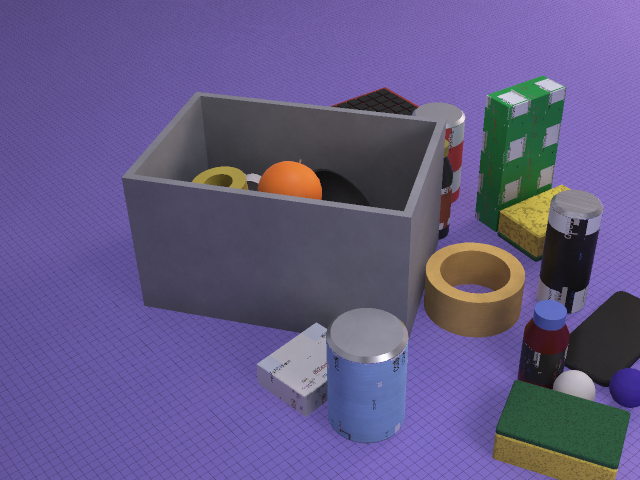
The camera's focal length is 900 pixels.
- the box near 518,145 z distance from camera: 106 cm
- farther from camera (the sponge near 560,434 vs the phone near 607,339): The phone
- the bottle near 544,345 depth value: 85 cm
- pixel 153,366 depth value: 94 cm
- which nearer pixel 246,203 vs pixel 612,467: Pixel 612,467
